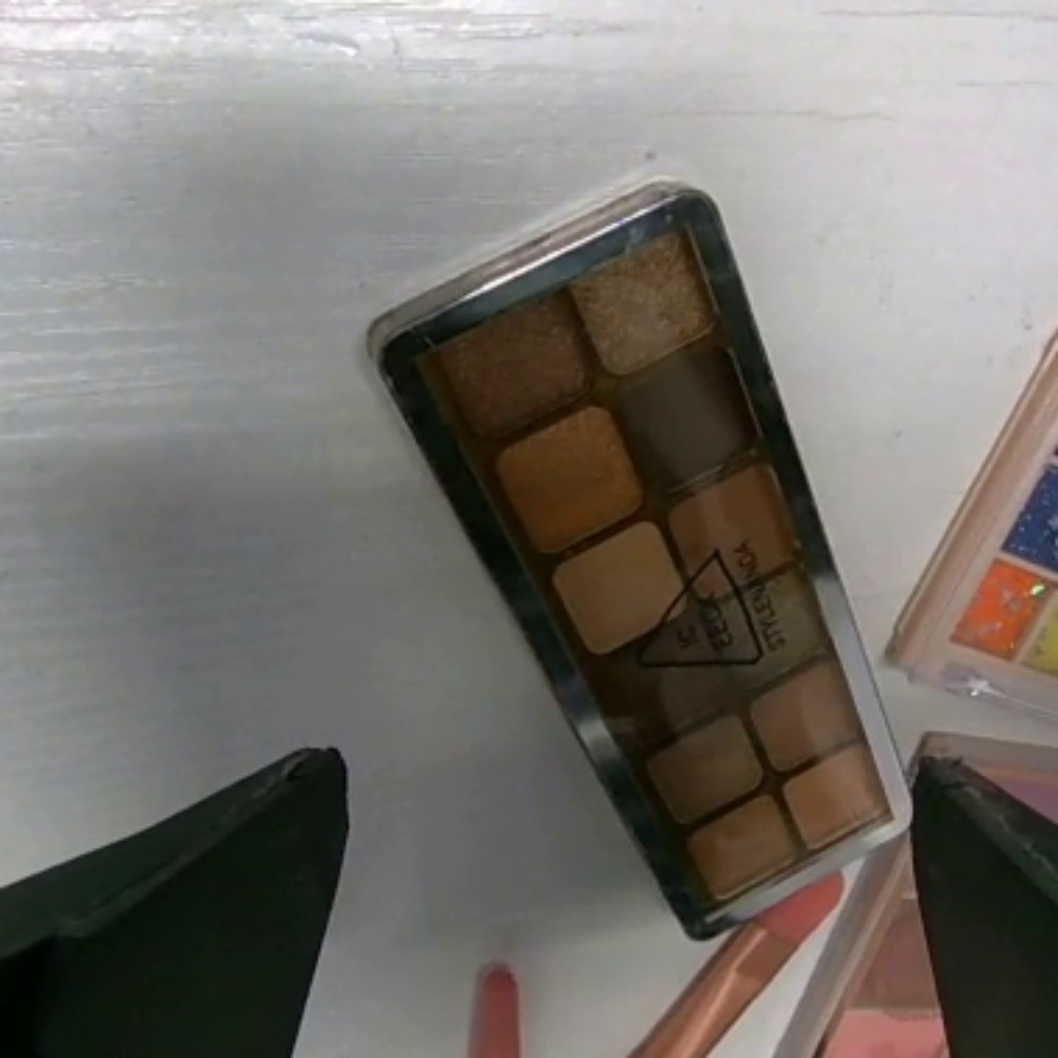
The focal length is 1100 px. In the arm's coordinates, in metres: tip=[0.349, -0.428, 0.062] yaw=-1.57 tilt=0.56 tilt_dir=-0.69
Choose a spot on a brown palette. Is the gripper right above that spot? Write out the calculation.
Brown palette: at (607, 406)
Going straight down, the gripper lands at: (549, 662)
Gap right in the image ≈ 0.011 m
Gap up in the image ≈ 0.041 m
Image right, in the arm's axes = (cos(yaw), sin(yaw)) = (cos(-1.57), sin(-1.57)) = (0.001, -1.000)
Image up, in the arm's axes = (-sin(yaw), cos(yaw)) = (1.000, 0.001)
Move = gap right × image right + gap up × image up = 0.011 × (0.001, -1.000) + 0.041 × (1.000, 0.001) = (0.041, -0.011) m
Target = tip + move = (0.349, -0.428) + (0.041, -0.011) = (0.390, -0.439) m
Distance to move = √(0.041² + (-0.011)²) = 0.042 m
Lined up (within 0.02 m)? 0.042 ≥ 0.02, so no
